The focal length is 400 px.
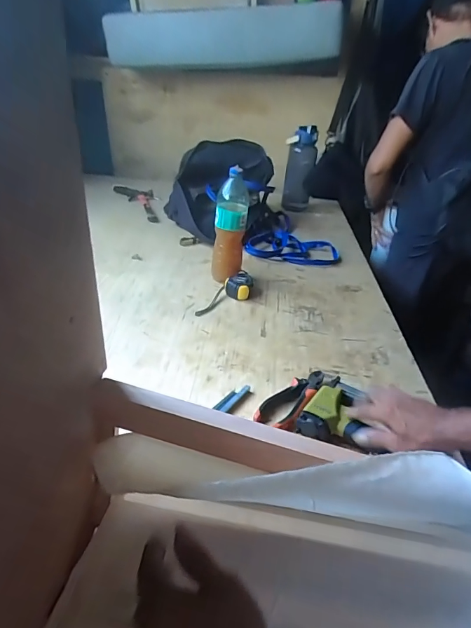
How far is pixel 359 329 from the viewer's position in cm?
92.4

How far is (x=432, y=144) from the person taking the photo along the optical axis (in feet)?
3.474

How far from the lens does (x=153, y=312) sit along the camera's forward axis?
922 millimetres

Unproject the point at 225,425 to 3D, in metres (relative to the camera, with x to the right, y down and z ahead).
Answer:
(-0.011, 0.116, 0.408)

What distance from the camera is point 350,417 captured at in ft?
1.982

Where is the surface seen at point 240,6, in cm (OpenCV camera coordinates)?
(1.8, -115.3, 153.9)

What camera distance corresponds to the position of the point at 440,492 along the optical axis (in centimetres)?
39.5

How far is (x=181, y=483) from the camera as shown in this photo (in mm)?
392

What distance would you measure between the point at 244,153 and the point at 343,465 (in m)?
1.180

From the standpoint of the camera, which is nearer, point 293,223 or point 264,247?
point 264,247

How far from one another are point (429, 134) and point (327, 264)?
422 millimetres

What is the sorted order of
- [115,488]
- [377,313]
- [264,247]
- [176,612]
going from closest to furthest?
1. [176,612]
2. [115,488]
3. [377,313]
4. [264,247]

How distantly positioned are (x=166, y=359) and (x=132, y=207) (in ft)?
3.129

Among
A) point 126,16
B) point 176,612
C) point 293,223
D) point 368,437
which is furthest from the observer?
point 126,16

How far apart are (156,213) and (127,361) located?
0.878 metres

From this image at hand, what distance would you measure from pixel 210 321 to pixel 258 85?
4.373 ft

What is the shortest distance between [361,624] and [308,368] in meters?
0.446

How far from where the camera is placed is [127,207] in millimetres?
1556

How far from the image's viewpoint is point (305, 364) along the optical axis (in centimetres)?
78.5

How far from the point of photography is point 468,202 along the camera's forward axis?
1.065 metres

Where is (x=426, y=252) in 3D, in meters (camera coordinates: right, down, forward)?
(0.561, -0.179, 1.161)

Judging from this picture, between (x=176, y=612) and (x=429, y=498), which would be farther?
(x=429, y=498)

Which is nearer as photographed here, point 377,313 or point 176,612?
point 176,612
